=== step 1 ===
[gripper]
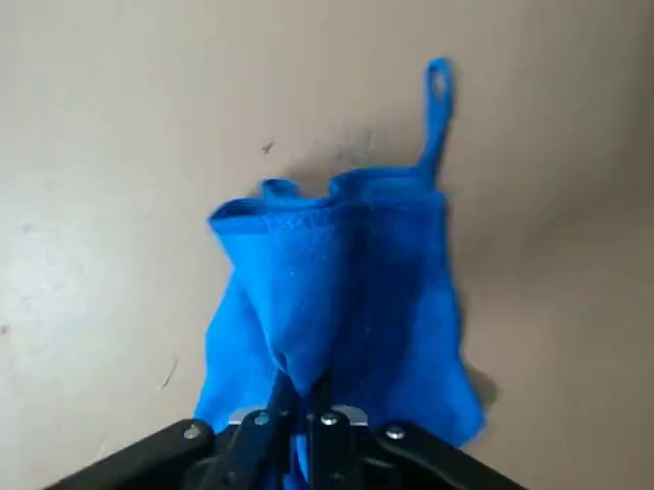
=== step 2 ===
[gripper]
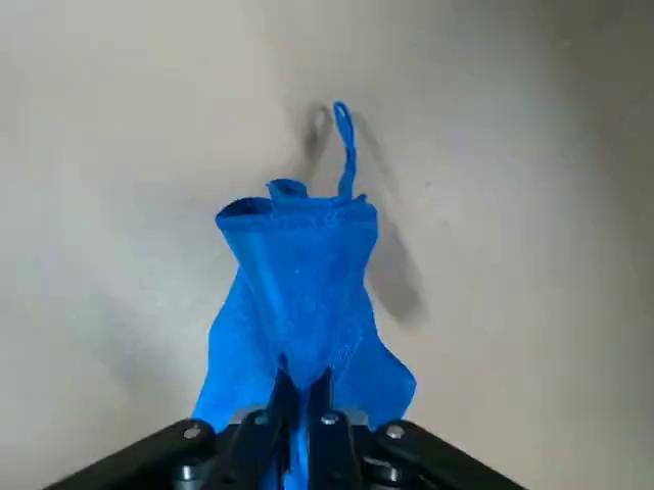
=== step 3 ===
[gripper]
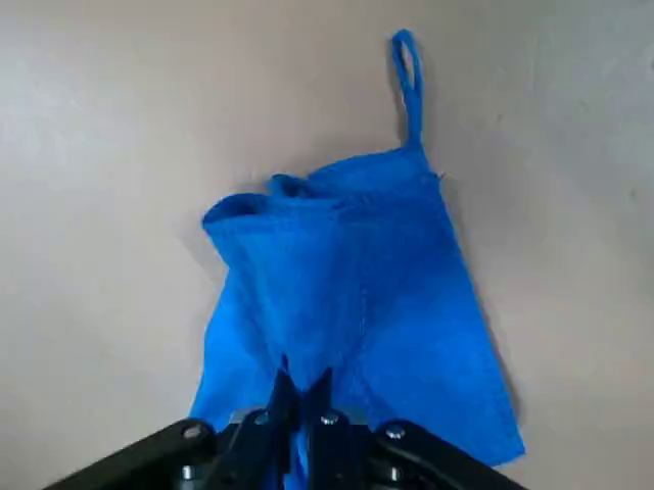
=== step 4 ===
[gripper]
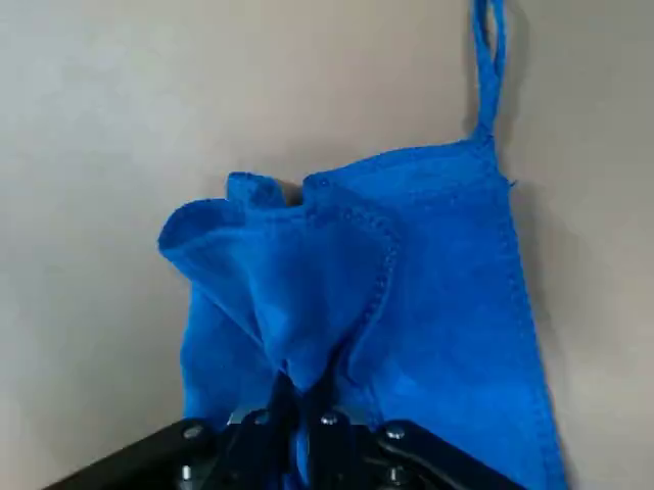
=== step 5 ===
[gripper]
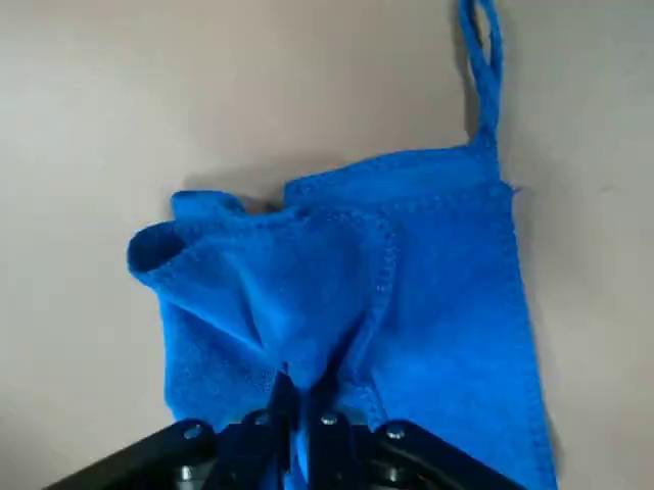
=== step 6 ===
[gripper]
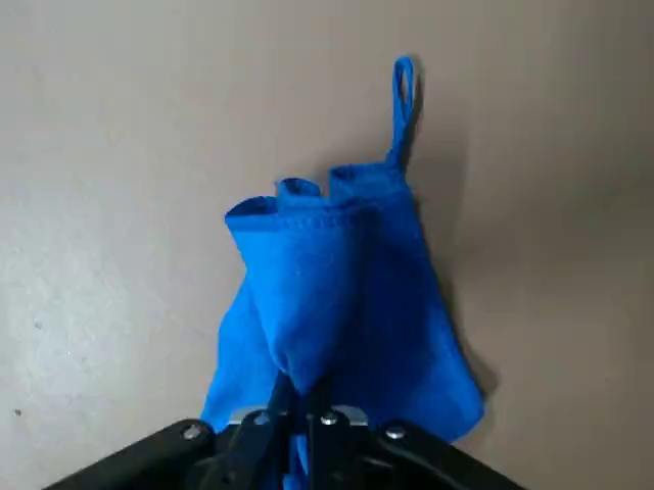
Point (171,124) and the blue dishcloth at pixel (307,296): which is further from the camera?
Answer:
Point (171,124)
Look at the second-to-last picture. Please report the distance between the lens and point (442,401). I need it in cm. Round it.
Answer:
15 cm
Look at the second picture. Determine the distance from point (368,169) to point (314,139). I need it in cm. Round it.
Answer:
4 cm
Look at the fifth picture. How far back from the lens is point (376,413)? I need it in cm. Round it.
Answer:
15 cm
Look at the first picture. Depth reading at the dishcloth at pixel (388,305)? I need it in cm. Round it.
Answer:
19 cm
